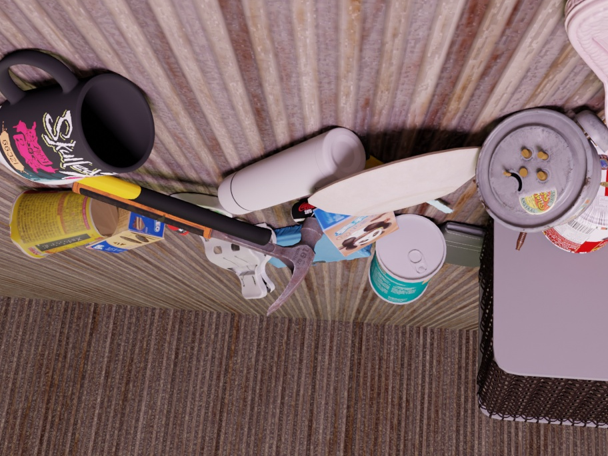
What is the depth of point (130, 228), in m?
0.925
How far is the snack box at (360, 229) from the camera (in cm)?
78.3
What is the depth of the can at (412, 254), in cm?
92.2
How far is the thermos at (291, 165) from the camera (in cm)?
66.2
